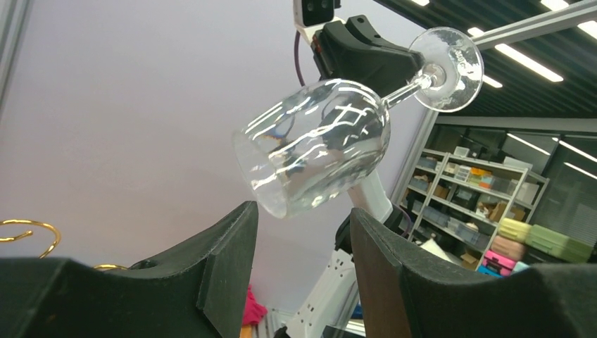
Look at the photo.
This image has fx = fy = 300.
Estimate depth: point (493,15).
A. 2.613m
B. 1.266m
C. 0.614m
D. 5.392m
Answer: A
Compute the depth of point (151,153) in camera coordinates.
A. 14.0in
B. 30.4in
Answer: B
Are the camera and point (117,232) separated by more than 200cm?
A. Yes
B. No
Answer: B
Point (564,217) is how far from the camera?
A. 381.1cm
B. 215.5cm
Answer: A
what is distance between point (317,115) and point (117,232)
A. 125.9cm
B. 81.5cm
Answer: B
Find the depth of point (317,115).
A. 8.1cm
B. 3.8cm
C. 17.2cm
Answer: C
